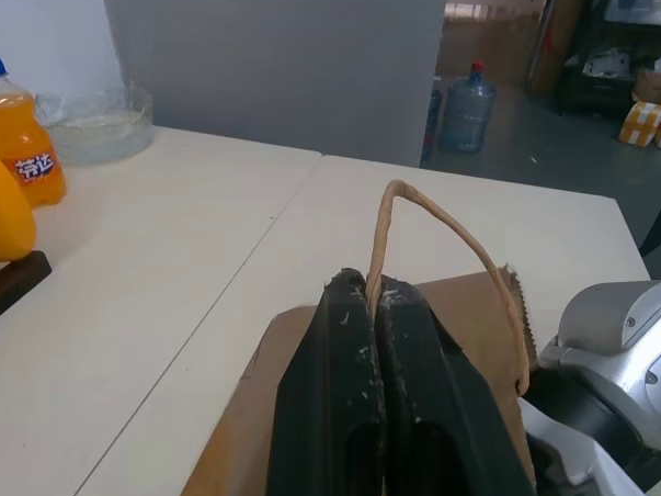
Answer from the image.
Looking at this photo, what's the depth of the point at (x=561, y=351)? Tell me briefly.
That's 8.3 inches.
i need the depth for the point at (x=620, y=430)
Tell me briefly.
The camera is 6.8 inches from the point at (x=620, y=430).
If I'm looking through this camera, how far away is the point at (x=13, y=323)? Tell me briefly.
Approximately 14.4 inches.
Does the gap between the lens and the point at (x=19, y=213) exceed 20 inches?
no
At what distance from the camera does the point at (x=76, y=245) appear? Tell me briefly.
Approximately 17.9 inches.
